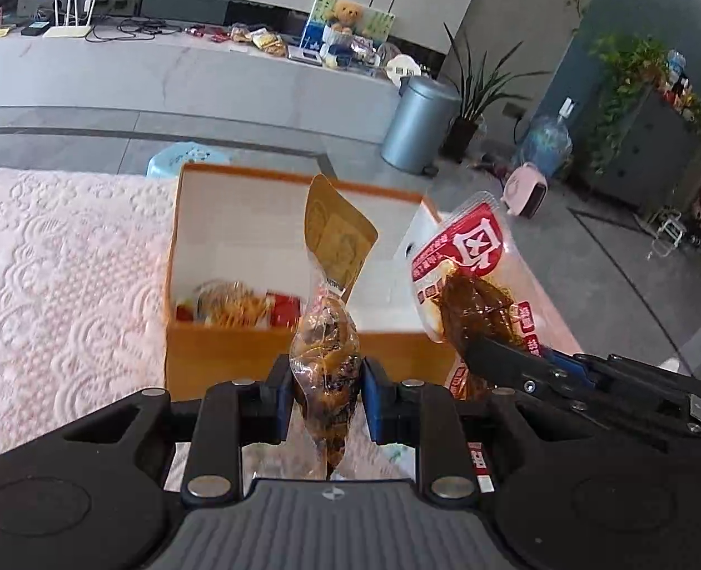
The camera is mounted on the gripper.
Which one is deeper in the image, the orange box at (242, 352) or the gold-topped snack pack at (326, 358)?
the orange box
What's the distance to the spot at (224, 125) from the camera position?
1.54 meters
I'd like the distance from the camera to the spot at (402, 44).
1.76 meters
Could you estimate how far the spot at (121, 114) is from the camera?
1.37 meters
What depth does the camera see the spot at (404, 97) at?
1.60 meters
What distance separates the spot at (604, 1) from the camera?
1.65 meters
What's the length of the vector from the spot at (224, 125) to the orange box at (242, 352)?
1.50 meters
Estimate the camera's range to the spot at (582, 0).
1.68 meters
